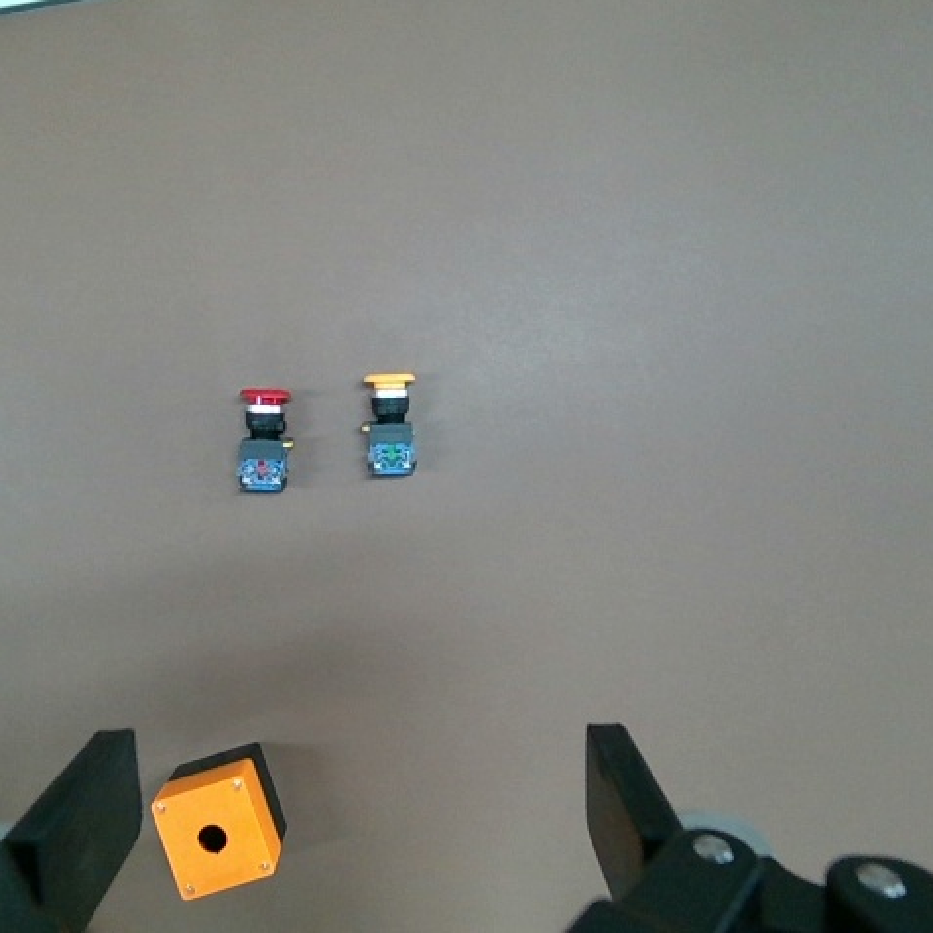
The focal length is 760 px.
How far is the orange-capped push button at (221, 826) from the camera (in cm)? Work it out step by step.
Real span ~ 9.4 cm
Edges: (200, 761), (240, 882)
Apparent span = sqrt((240 - 200)**2 + (882 - 761)**2) = 127 px
Distance from the camera = focal length * real span / apparent span = 760 * 9.4 / 127 = 56.3 cm
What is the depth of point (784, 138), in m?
0.58
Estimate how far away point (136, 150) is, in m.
0.59
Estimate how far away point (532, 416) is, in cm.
59.7
